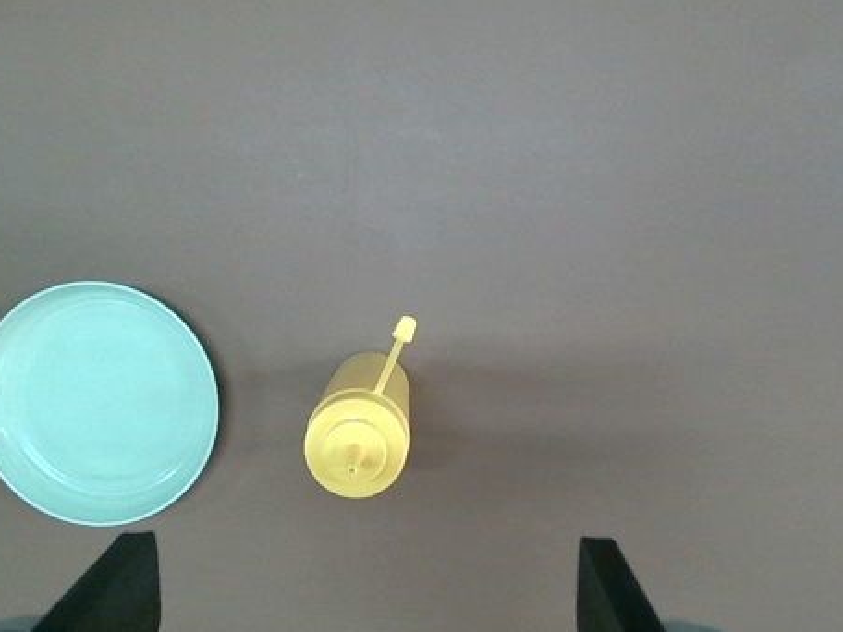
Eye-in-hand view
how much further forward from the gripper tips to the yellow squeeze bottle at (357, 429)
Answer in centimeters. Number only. 24.8
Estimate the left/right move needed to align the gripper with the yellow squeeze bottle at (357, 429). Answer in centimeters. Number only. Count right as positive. -2.4
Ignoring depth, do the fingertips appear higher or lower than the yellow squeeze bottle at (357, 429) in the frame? lower
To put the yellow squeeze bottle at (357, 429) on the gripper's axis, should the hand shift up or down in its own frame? down
